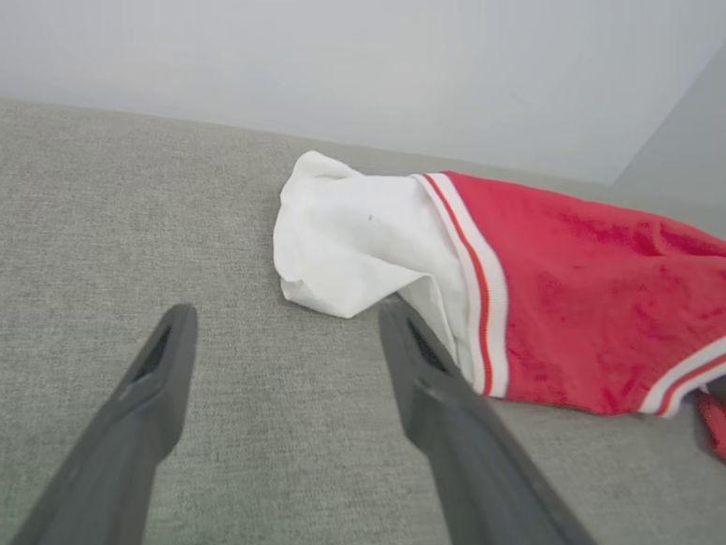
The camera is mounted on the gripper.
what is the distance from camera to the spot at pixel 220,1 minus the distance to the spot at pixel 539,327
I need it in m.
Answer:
0.180 meters
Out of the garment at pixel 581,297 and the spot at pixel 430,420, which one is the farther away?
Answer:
the garment at pixel 581,297
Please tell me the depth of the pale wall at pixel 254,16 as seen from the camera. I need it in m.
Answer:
0.424 meters
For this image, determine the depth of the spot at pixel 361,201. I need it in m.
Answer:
0.239 meters
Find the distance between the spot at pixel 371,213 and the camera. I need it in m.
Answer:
0.235 meters
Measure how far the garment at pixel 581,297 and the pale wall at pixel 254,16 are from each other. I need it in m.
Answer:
0.384 meters
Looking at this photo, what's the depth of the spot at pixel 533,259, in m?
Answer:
0.235 meters
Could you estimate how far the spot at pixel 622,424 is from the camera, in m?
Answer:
0.233 meters
